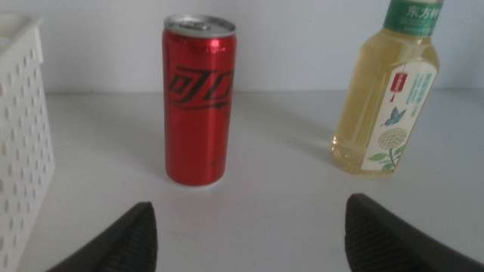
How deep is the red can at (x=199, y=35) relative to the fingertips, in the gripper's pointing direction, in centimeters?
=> 15.4 cm
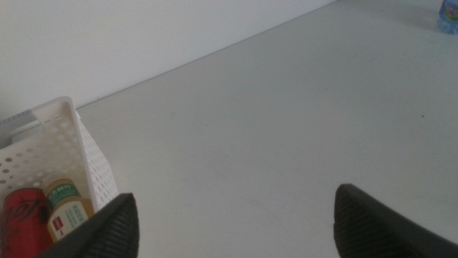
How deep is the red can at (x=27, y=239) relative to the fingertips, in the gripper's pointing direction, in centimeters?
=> 21.8 cm
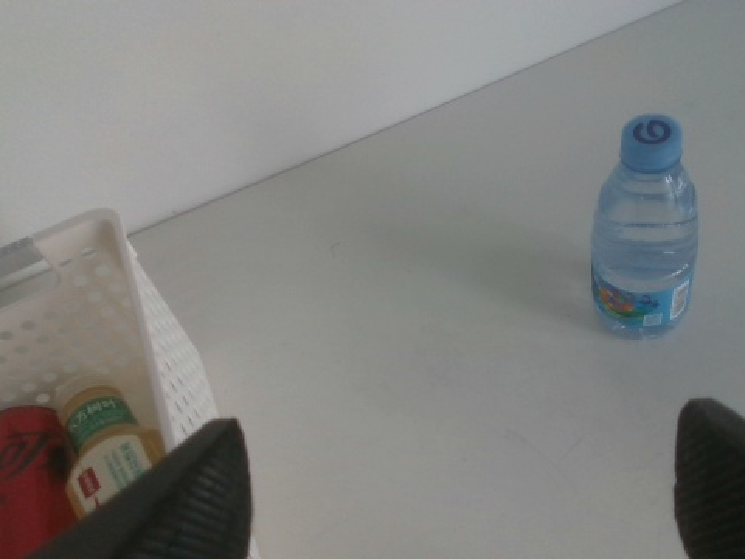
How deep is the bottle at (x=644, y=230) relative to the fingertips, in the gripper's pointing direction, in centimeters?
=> 27.9 cm
